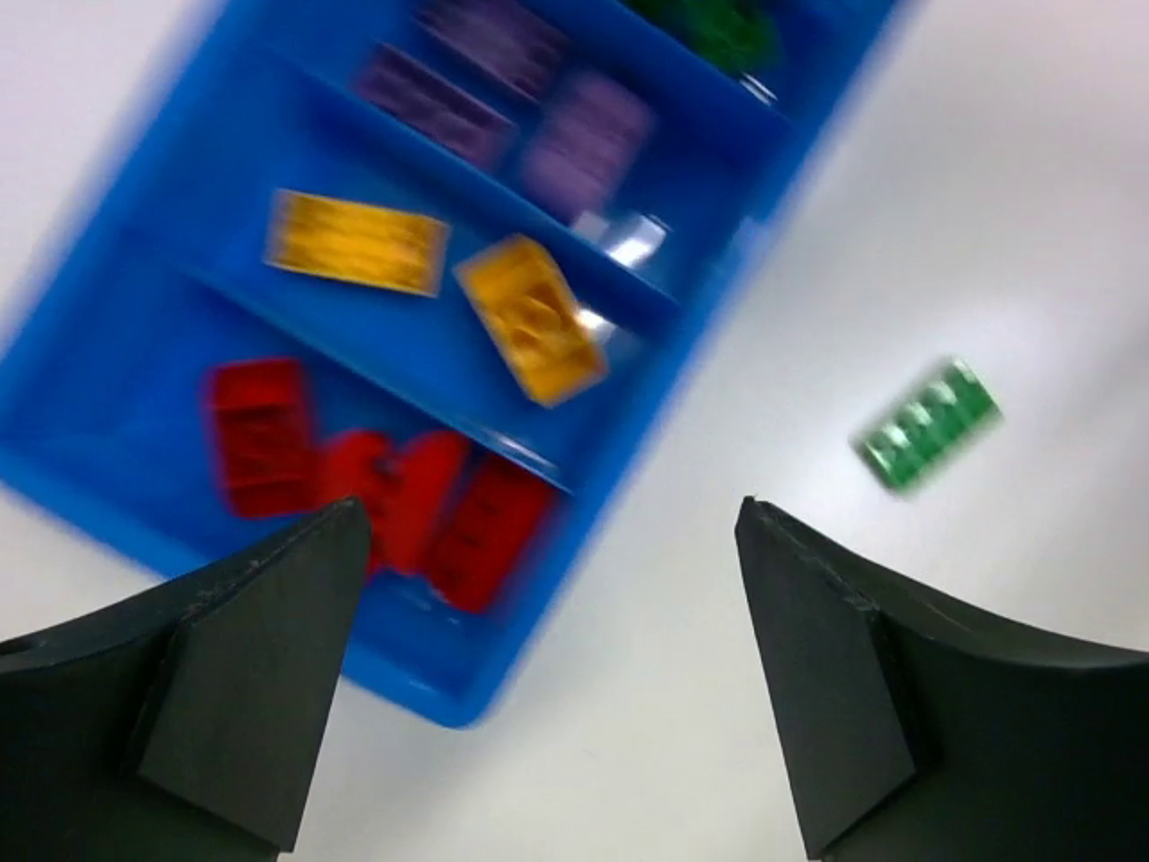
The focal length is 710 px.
1. When adding a border on one side to centre the green lego at (x=952, y=404), which side is left without a border, right or left?
left
2. A crop window starts centred on the image; to move it farther from the green lego at (x=952, y=404), should it slide left or right?
left
3. To keep the part of the blue tray at (x=166, y=295) in view, which half of the photo should you cover, the right or left?
right
